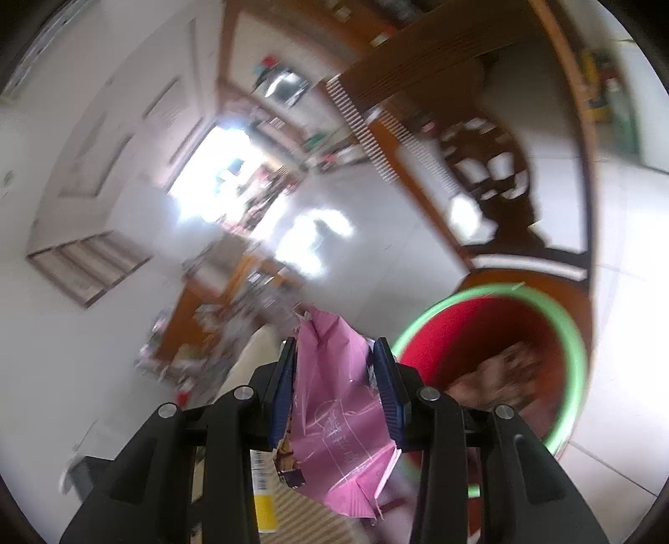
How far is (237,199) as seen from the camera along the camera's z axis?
187.66 inches

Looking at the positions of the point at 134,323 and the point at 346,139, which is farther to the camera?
the point at 346,139

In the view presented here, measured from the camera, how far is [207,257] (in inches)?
136.07

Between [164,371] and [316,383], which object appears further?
[164,371]

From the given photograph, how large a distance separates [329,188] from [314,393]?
10.906 ft

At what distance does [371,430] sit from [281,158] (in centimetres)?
526.9

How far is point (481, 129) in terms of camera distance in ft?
0.921

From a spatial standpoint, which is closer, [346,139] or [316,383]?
[316,383]

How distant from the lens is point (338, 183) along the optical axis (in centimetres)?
303.6

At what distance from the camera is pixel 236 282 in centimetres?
220.0

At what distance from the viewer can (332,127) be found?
2.958 m

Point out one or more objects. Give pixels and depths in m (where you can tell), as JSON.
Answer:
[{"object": "noodle packet", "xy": [335, 401], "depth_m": 0.112}, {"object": "trash bin", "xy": [573, 348]}, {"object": "red bin", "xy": [493, 368], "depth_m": 0.329}]

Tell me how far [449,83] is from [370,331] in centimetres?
128.0

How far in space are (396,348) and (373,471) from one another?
23.6 centimetres

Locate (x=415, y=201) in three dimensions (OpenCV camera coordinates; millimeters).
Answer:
(169, -171, 504)

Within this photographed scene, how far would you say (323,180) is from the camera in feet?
11.757

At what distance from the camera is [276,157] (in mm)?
4608

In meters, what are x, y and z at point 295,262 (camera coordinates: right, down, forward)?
(-0.429, -0.227, 2.793)
